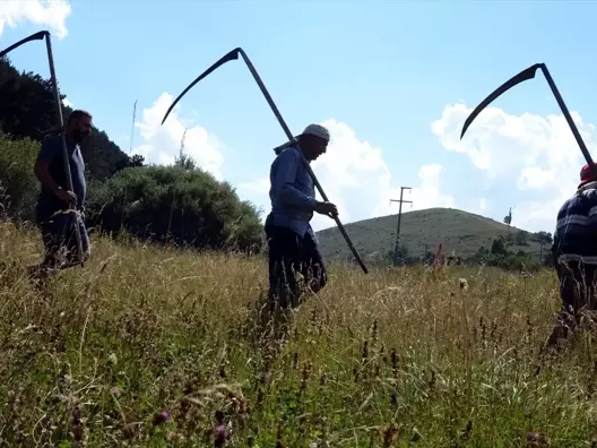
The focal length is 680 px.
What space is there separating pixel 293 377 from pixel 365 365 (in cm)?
36

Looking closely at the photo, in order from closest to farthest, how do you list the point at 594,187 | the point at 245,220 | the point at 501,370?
the point at 501,370
the point at 594,187
the point at 245,220

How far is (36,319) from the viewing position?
3387mm

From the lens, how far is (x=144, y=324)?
3281 millimetres

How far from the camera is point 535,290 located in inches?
315

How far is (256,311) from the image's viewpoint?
4610 millimetres

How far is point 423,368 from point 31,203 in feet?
50.3

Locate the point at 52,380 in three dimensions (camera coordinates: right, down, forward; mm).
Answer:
(-1042, 664, 2921)

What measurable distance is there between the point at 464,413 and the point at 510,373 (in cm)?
60

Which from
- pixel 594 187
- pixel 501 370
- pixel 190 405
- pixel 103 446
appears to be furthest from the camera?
pixel 594 187

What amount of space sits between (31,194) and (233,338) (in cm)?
1409

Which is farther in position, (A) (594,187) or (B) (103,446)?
(A) (594,187)

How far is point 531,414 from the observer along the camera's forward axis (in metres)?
2.87

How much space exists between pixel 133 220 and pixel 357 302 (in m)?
14.1

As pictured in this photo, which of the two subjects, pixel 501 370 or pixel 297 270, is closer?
pixel 501 370

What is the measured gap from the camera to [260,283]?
5.99 metres

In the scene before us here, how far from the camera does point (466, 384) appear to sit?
10.1 feet

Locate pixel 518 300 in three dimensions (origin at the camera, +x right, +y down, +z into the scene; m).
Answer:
(2.19, 0.76, 6.74)

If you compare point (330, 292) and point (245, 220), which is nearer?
point (330, 292)

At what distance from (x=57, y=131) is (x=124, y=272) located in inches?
48.1

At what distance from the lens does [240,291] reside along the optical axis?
544cm

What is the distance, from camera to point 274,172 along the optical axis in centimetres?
531

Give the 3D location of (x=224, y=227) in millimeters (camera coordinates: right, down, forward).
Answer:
(-1937, 104, 17929)
